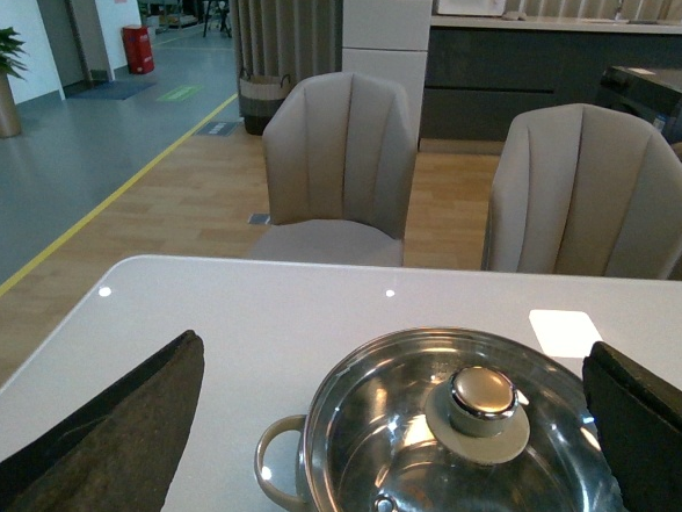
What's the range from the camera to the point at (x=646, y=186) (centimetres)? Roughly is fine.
The camera is 109 cm from the point at (x=646, y=186).
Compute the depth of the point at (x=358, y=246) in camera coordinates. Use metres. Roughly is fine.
The camera is 1.42 m from the point at (x=358, y=246).
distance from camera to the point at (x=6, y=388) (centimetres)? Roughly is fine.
It's roughly 56 cm from the lens.
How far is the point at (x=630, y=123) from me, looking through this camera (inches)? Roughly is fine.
Around 44 in.
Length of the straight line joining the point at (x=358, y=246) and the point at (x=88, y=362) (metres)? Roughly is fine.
Looks like 0.92 m.
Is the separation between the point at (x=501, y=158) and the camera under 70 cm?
no
